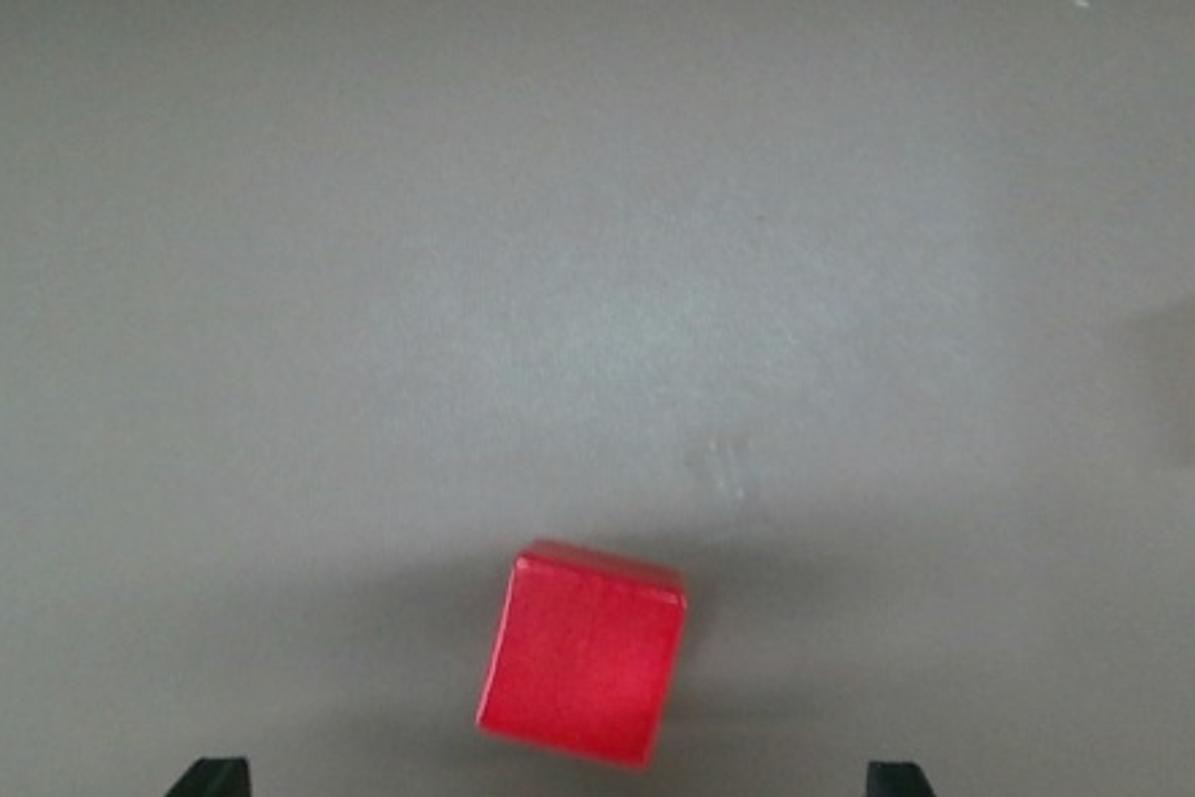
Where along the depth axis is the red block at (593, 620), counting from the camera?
About 28.3 centimeters.
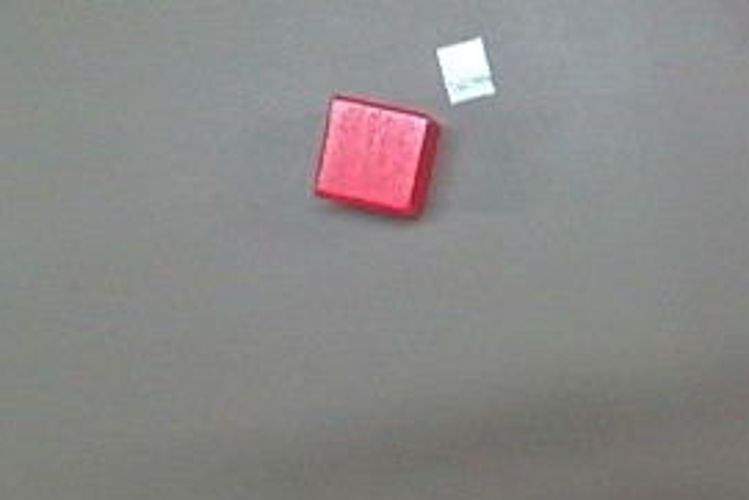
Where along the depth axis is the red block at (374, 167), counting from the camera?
About 51.2 centimeters.
